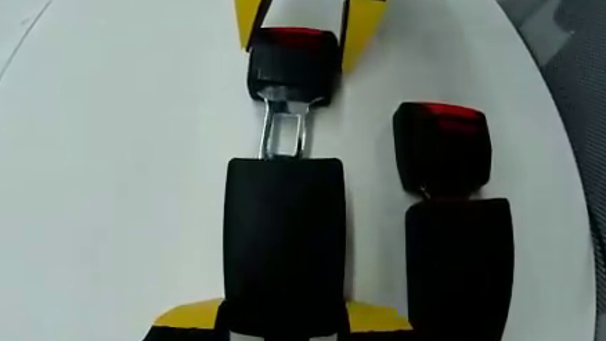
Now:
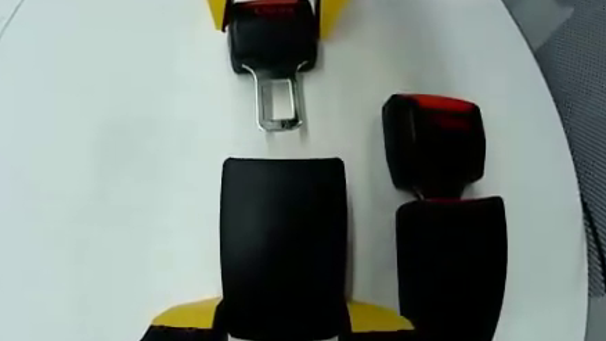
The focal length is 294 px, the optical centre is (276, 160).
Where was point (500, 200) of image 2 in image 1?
[505, 201]
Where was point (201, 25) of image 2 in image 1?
[224, 42]
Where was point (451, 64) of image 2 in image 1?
[460, 79]
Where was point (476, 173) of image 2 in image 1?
[483, 178]
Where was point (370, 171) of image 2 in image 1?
[380, 176]
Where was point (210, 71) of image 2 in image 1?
[229, 85]
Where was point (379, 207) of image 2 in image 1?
[389, 210]
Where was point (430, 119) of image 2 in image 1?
[438, 125]
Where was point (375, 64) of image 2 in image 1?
[387, 78]
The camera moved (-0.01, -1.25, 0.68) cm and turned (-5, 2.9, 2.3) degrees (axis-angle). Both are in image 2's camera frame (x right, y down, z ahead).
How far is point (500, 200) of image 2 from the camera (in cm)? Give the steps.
Same point in image 1: (505, 201)
Lens distortion: too large to triangulate
Depth by eye: about 11.0 cm
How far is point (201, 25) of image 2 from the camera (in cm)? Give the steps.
Same point in image 1: (224, 42)
Lens distortion: too large to triangulate
Depth by eye: about 18.2 cm
